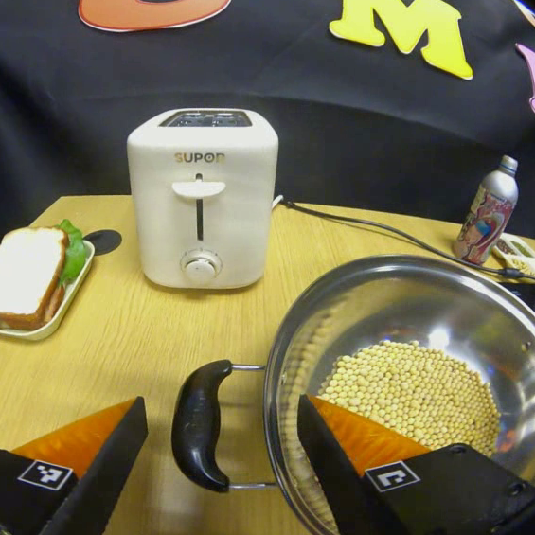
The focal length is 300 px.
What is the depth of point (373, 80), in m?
0.386
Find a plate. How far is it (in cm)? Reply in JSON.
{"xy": [46, 329], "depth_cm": 20.7}
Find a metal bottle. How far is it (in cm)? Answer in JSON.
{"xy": [480, 218], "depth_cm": 30.4}
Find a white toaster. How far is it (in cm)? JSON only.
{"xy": [202, 150], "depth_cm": 18.5}
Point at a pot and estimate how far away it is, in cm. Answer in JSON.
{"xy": [400, 298], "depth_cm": 22.3}
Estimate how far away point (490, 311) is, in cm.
19.4
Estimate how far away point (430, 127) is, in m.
0.433
